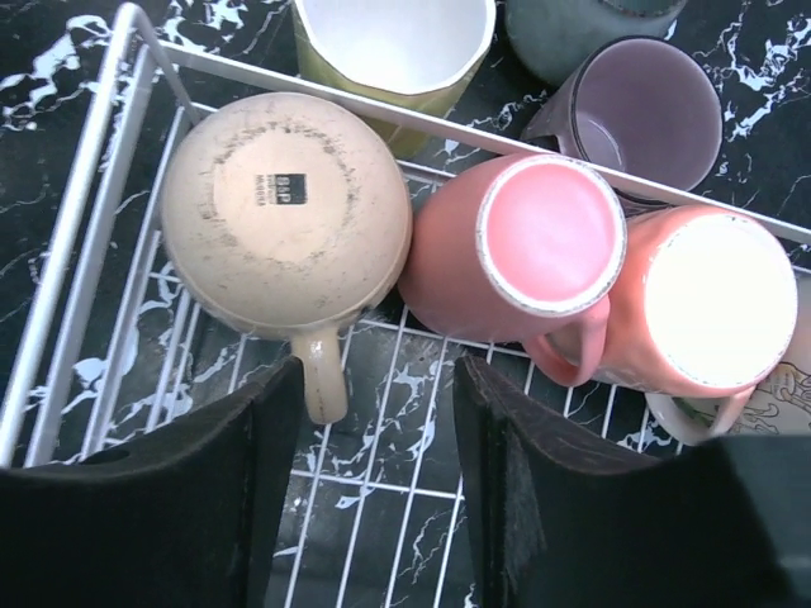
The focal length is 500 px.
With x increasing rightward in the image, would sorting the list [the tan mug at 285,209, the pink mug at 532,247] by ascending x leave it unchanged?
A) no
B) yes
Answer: B)
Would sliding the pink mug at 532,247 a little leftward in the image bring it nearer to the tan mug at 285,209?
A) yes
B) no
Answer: A)
